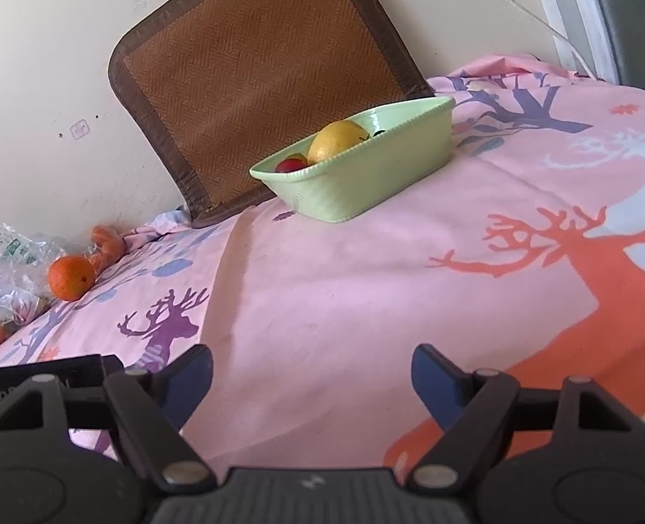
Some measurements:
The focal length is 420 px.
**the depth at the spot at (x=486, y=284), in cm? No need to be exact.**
20 cm.

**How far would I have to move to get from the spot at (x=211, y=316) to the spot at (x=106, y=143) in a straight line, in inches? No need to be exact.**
Estimated: 18 in.

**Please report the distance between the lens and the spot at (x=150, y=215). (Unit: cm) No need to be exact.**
The camera is 64 cm from the spot at (x=150, y=215).

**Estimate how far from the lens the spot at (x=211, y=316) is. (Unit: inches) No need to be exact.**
Close to 11 in.

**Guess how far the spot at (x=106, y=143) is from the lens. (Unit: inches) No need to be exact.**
Approximately 23 in.

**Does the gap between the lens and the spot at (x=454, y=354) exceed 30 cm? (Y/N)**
N

